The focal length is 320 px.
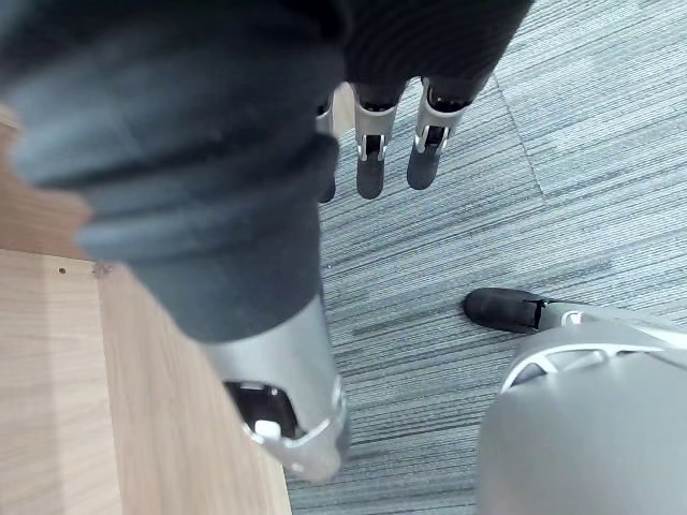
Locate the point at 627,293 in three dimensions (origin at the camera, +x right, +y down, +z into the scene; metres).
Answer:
(0.443, 0.038, 0.490)

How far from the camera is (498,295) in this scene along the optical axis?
1.711ft

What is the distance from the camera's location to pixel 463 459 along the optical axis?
0.54 metres

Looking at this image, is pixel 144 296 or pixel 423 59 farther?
pixel 144 296

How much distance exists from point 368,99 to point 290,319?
0.308ft

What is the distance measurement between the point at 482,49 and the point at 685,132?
66.4 centimetres

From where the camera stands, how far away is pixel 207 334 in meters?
0.06

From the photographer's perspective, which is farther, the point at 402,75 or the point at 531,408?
the point at 531,408

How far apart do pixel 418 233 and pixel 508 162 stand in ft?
0.63

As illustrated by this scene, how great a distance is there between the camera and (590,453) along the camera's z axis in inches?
3.88

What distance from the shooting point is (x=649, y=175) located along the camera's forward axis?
495 millimetres

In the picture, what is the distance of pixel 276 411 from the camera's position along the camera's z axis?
3.12 inches

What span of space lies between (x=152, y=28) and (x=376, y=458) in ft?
2.20

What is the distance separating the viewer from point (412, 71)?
0.256 ft

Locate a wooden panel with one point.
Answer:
(42,408)

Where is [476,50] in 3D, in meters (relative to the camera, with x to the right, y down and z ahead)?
(0.033, -0.050, 0.075)

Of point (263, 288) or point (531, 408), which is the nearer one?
point (263, 288)

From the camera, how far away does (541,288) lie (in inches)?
20.83
